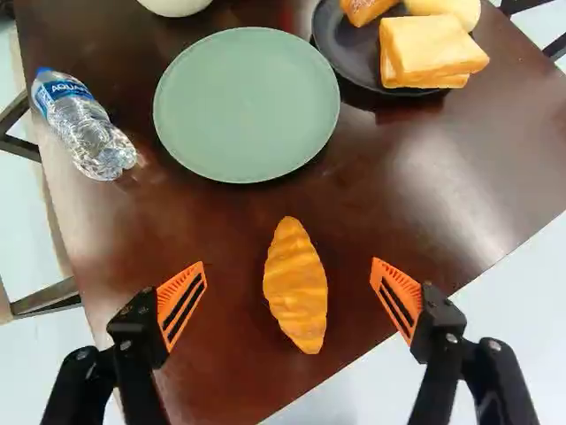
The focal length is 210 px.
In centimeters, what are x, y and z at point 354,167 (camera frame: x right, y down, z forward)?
(8.4, -7.3, 28.3)

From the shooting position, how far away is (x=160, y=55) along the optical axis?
330mm

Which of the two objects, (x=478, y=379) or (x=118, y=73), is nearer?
(x=478, y=379)

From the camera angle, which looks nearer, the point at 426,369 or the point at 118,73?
the point at 426,369

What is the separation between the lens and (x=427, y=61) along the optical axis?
264mm

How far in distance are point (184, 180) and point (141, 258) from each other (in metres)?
0.110

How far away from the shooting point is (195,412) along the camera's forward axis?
220 millimetres

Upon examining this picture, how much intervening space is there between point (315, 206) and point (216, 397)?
237 mm

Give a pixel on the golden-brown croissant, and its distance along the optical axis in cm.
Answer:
[295, 285], 20.6 cm

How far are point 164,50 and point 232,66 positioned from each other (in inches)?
4.90

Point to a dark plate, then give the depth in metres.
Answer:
(349, 52), 0.325 metres

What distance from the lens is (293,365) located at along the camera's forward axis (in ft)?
0.753

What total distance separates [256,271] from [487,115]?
15.45 inches

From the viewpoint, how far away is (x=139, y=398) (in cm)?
8.4

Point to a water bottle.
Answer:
[83,128]

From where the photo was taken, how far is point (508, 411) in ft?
0.248

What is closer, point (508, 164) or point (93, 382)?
point (93, 382)

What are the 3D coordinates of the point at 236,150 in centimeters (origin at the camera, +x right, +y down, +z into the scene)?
(-7.2, -9.5, 28.2)

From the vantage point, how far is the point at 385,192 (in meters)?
0.274

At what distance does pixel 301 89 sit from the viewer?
0.997 feet
